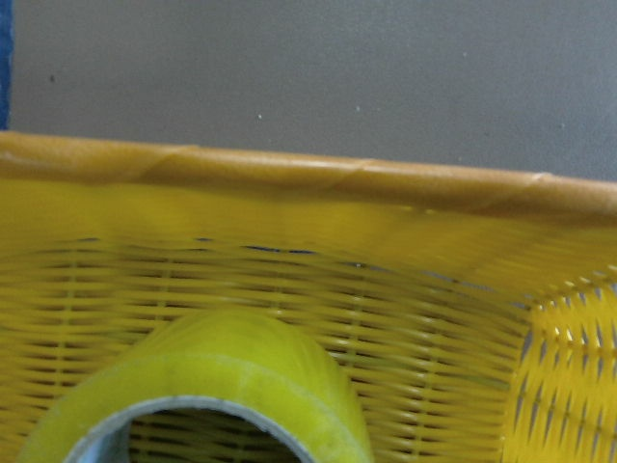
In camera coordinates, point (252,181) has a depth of 11 centimetres.
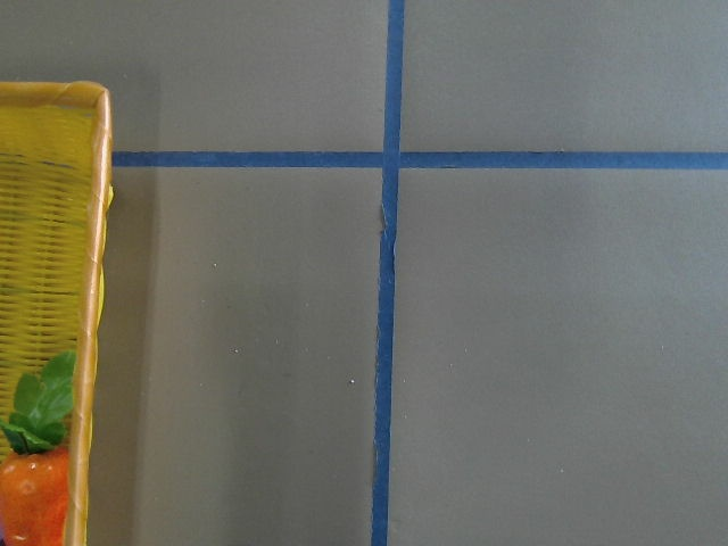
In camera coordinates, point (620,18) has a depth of 32 centimetres.
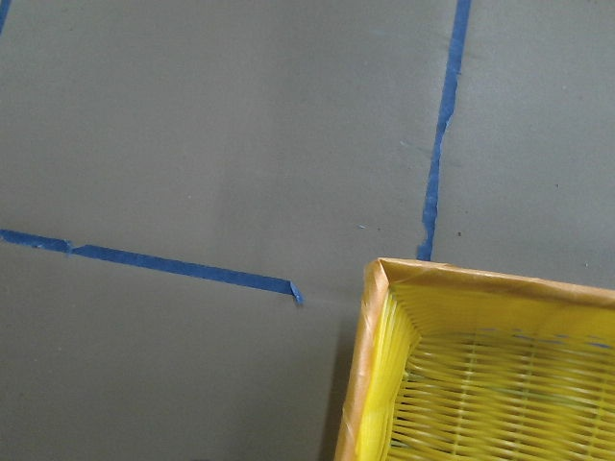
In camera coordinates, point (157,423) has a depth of 32 centimetres.
